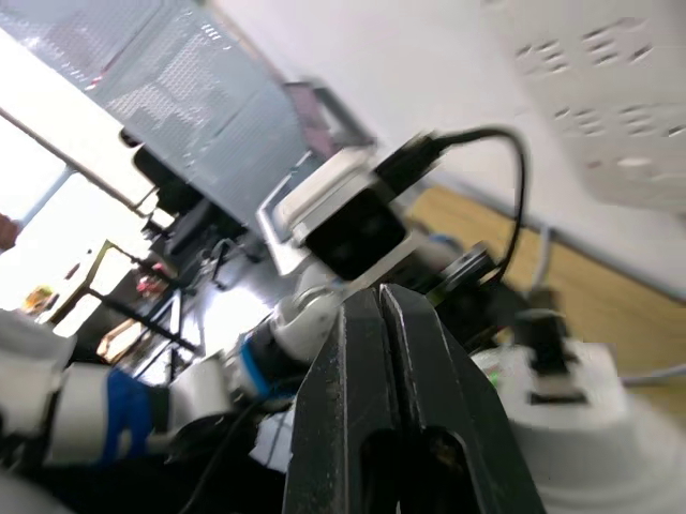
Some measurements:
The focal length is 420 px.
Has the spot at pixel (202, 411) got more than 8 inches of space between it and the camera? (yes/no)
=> Yes.
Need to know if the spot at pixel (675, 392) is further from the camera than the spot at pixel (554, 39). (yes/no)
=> Yes.
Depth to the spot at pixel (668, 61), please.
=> 6 inches.
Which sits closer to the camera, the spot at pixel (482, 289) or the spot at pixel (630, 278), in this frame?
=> The spot at pixel (482, 289).
